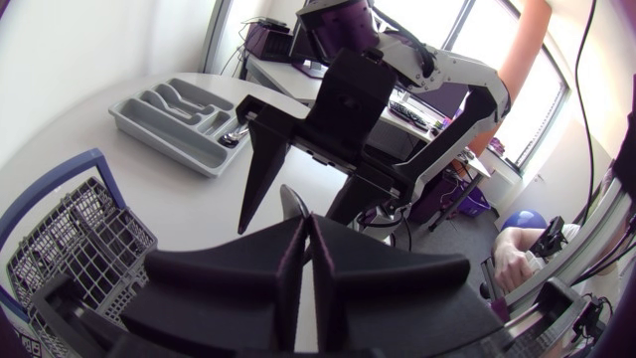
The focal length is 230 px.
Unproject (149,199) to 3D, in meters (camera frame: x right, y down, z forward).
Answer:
(-0.298, 0.069, 0.342)

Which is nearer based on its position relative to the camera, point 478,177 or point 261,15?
point 478,177

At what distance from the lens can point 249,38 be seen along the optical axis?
4.067 ft

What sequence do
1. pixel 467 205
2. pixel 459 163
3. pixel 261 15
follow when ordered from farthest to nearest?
pixel 467 205 > pixel 261 15 > pixel 459 163

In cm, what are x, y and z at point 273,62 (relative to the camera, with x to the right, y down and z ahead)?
(-21.9, -63.0, 131.1)

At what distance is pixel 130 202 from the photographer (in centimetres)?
31.7

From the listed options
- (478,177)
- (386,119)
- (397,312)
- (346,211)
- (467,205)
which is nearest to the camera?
(397,312)

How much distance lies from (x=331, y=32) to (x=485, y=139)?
7.493 ft

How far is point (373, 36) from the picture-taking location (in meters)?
0.174

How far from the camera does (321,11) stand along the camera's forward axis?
14.9 centimetres

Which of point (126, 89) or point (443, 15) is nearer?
point (126, 89)

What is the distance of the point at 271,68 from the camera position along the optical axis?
1.202 meters

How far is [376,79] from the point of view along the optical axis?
127mm

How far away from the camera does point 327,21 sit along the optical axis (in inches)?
6.09

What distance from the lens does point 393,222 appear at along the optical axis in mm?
414

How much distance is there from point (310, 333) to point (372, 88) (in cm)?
34.5

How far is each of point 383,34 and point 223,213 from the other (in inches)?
15.07

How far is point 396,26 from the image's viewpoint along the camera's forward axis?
184mm

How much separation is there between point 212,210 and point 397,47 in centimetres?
39.1

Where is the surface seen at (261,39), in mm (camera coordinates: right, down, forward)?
(-276, -727, 1173)

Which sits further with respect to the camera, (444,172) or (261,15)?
(261,15)

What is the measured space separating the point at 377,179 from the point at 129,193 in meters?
0.428

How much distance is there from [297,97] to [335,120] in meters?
0.855
